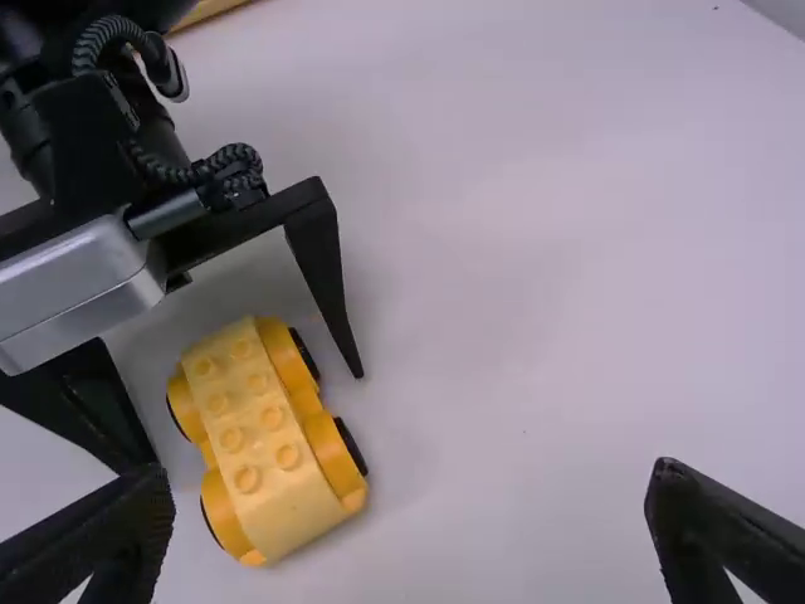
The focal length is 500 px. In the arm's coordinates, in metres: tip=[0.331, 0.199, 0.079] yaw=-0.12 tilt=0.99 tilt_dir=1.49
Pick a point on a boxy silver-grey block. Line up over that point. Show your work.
Boxy silver-grey block: pixel (76, 283)
Where the gripper would land: (424, 545)
Gap right in the image ≈ -0.081 m
Gap up in the image ≈ 0.049 m
Image right, in the arm's axes = (cos(yaw), sin(yaw)) = (cos(-0.12), sin(-0.12)) = (0.993, -0.120)
Image up, in the arm's axes = (-sin(yaw), cos(yaw)) = (0.120, 0.993)
Move = gap right × image right + gap up × image up = -0.081 × (0.993, -0.120) + 0.049 × (0.120, 0.993) = (-0.075, 0.058) m
New position = tip + move = (0.331, 0.199) + (-0.075, 0.058) = (0.256, 0.257) m
Distance to move = √((-0.075)² + 0.058²) = 0.095 m
Lined up before the move (within 0.02 m)? 0.095 ≥ 0.02, so no
